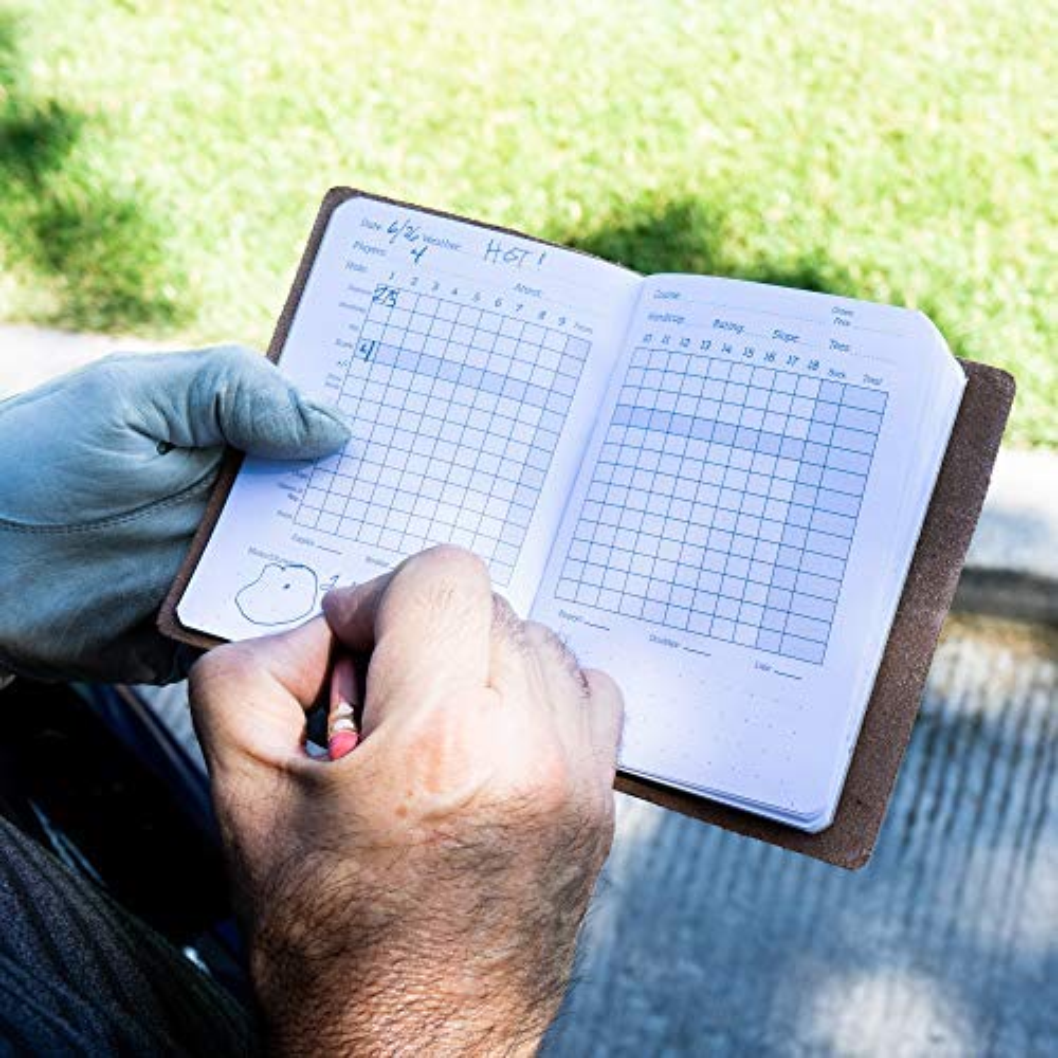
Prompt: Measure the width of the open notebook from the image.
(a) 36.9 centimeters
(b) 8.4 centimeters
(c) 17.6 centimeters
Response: c

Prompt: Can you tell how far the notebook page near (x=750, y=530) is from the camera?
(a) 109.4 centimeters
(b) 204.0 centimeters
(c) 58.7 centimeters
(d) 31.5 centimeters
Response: c

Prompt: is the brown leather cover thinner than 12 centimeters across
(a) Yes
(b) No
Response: b

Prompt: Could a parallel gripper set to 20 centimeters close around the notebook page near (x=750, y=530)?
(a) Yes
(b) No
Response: a

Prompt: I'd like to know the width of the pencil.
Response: 0.6 centimeters

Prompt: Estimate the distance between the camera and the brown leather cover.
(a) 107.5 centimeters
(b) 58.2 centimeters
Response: b

